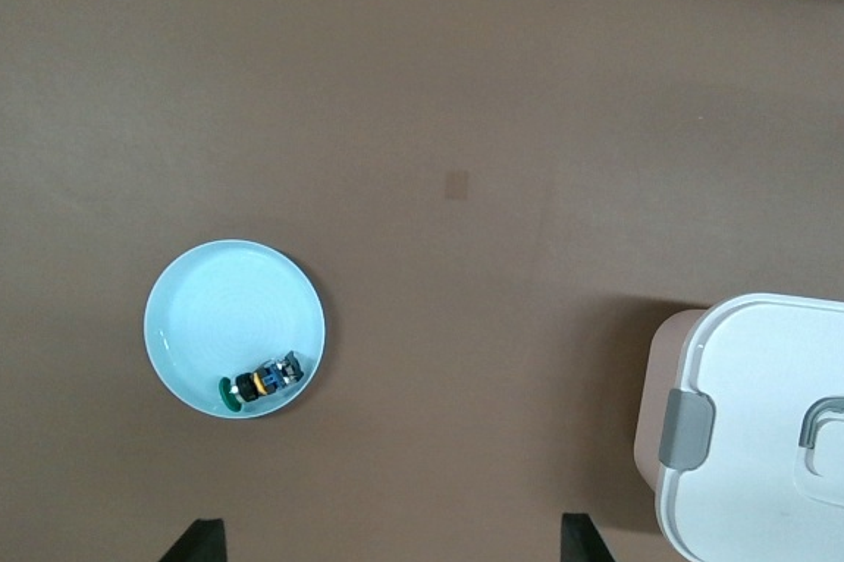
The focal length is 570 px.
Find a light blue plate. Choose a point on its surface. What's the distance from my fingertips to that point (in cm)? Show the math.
Where the fingertips would meet: at (397, 528), depth ≈ 16.4 cm
Light blue plate: at (231, 305), depth ≈ 59.5 cm
Forward = object depth - fingertip depth = 59.5 - 16.4 = 43.1 cm
Right of the fingertips ≈ -20.1 cm
Down from the fingertips ≈ -7.0 cm
Straight-line distance = sqrt(forward^2 + right^2 + down^2) = sqrt(43.1^2 + (-20.1)^2 + (-7.0)^2) = 48.1 cm
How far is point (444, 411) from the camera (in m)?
0.61
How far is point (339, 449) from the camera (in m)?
0.61
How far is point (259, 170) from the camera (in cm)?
58.4
